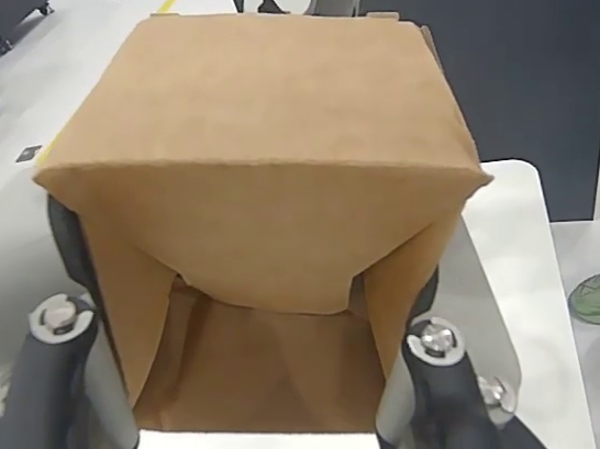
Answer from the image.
Please work out how wide the cardboard @ (268, 184) is. Roughly is fine. Don't use digits.

seventy-three millimetres

Estimate the actual length of the cardboard @ (268, 184). Roughly is fine. Don't use digits.

one hundred five millimetres

